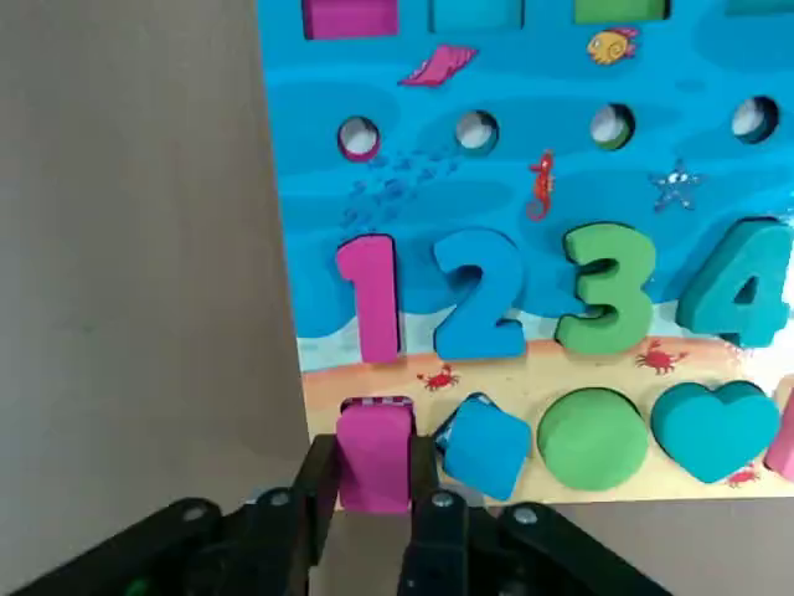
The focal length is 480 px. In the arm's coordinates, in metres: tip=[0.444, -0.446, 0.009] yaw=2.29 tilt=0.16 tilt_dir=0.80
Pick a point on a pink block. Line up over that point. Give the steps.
Pink block: pixel (374, 433)
Where the gripper would land: (373, 461)
Gap right in the picture ~ 0.001 m
Gap up in the picture ~ 0.011 m
Picture right, in the arm's axes = (cos(yaw), sin(yaw)) = (cos(2.29), sin(2.29)) = (-0.659, 0.752)
Picture up, in the arm's axes = (-sin(yaw), cos(yaw)) = (-0.752, -0.659)
Move = gap right * picture right + gap up * picture up = 0.001 * (-0.659, 0.752) + 0.011 * (-0.752, -0.659) = (-0.009, -0.006) m
Goal = tip + move = (0.444, -0.446) + (-0.009, -0.006) = (0.435, -0.452) m
Distance to move = sqrt((-0.009)**2 + (-0.006)**2) = 0.011 m
Lined up before moving (within 0.02 m)? 0.011 < 0.02, so yes
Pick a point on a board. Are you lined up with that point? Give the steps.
Board: pixel (536, 198)
Where the gripper would land: (373, 461)
Gap right in the picture ~ 0.049 m
Gap up in the picture ~ 0.082 m
Picture right, in the arm's axes = (cos(yaw), sin(yaw)) = (cos(2.29), sin(2.29)) = (-0.659, 0.752)
Picture up, in the arm's axes = (-sin(yaw), cos(yaw)) = (-0.752, -0.659)
Move = gap right * picture right + gap up * picture up = 0.049 * (-0.659, 0.752) + 0.082 * (-0.752, -0.659) = (-0.094, -0.017) m
Goal = tip + move = (0.444, -0.446) + (-0.094, -0.017) = (0.350, -0.463) m
Distance to move = sqrt((-0.094)**2 + (-0.017)**2) = 0.096 m
Lined up (within 0.02 m)? 0.096 >= 0.02, so no
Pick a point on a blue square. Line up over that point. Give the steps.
Blue square: pixel (489, 443)
Where the gripper would land: (373, 461)
Gap right in the picture ~ 0.038 m
Gap up in the picture ~ 0.004 m
Picture right, in the arm's axes = (cos(yaw), sin(yaw)) = (cos(2.29), sin(2.29)) = (-0.659, 0.752)
Picture up, in the arm's axes = (-sin(yaw), cos(yaw)) = (-0.752, -0.659)
Move = gap right * picture right + gap up * picture up = 0.038 * (-0.659, 0.752) + 0.004 * (-0.752, -0.659) = (-0.028, 0.026) m
Goal = tip + move = (0.444, -0.446) + (-0.028, 0.026) = (0.416, -0.420) m
Distance to move = sqrt((-0.028)**2 + 0.026**2) = 0.038 m
Lined up before moving (within 0.02 m)? 0.038 >= 0.02, so no
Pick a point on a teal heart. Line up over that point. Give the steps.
Teal heart: pixel (712, 431)
Where the gripper would land: (373, 461)
Gap right in the picture ~ 0.111 m
Gap up in the picture ~ 0.007 m
Picture right, in the arm's axes = (cos(yaw), sin(yaw)) = (cos(2.29), sin(2.29)) = (-0.659, 0.752)
Picture up, in the arm's axes = (-sin(yaw), cos(yaw)) = (-0.752, -0.659)
Move = gap right * picture right + gap up * picture up = 0.111 * (-0.659, 0.752) + 0.007 * (-0.752, -0.659) = (-0.078, 0.079) m
Goal = tip + move = (0.444, -0.446) + (-0.078, 0.079) = (0.366, -0.367) m
Distance to move = sqrt((-0.078)**2 + 0.079**2) = 0.111 m
Lined up before moving (within 0.02 m)? 0.111 >= 0.02, so no
